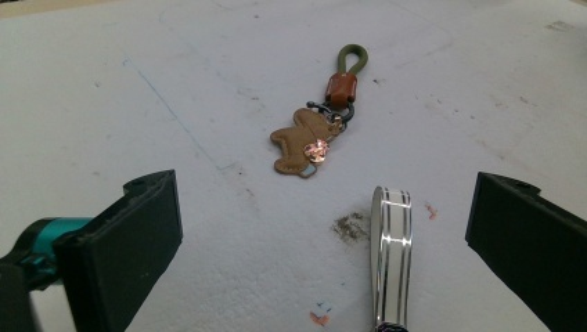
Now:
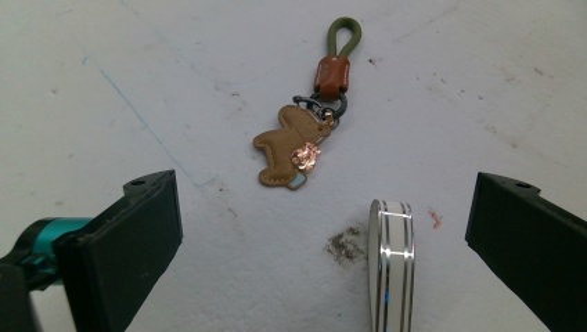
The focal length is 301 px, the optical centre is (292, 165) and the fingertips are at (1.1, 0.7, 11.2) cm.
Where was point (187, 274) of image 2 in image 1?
[208, 239]
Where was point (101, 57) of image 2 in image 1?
[139, 61]
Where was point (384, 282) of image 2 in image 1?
[384, 255]
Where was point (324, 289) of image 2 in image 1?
[330, 261]
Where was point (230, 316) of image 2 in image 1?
[244, 278]
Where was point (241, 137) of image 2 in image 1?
[259, 133]
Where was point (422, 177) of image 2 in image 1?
[420, 177]
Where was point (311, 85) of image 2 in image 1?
[322, 95]
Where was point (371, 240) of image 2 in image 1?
[374, 222]
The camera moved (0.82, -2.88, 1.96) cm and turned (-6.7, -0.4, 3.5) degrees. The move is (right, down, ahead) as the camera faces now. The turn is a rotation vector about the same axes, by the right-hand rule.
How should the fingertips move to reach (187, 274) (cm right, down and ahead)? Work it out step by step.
Same point in image 1: (208, 239)
Lens distortion: small
Corrected for the turn = (208, 239) rotated by (6.7, 0.4, -3.5) degrees = (216, 207)
Disparity in y = 207 - 274 = -67 px
Pixels from centre = 207 - 165 = 42 px
Depth = (focal length * move down - pixels from centre * move ahead) / disparity = (301 * (-2.88) - 42 * 1.96) / (-67) = (-866.88 - 82.32) / (-67) = -949.2 / (-67) = 14.2 cm
Right of the camera = (x - centre x) * depth / focal length = (187 - 292) * 14.2 / 301 = -5.0 cm
Down from the camera = (y - centre y) * depth / focal length = (274 - 165) * 14.2 / 301 = 5.1 cm
Offset = (right, down, depth) - fingertips = (-5.0, 5.1, 14.2) - (1.1, 0.7, 11.2) = (-6.1, 4.4, 3.0) cm
Is that point where the fingertips would close? no
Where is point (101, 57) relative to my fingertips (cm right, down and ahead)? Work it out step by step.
Same point in image 1: (139, 61)
Lens distortion: small
Corrected for the turn = (139, 61) rotated by (6.7, 0.4, -3.5) degrees = (127, 30)
Disparity in y = 30 - 57 = -27 px
Pixels from centre = 30 - 165 = -135 px
Depth = (focal length * move down - pixels from centre * move ahead) / disparity = (301 * (-2.88) - (-135) * 1.96) / (-27) = (-866.88 - (-264.6)) / (-27) = -602.28 / (-27) = 22.3 cm
Right of the camera: about -14.3 cm
Down from the camera: about -8.1 cm
Offset = (right, down, depth) - fingertips = (-14.3, -8.1, 22.3) - (1.1, 0.7, 11.2) = (-15.4, -8.8, 11.1) cm
Is that point where the fingertips would close? no
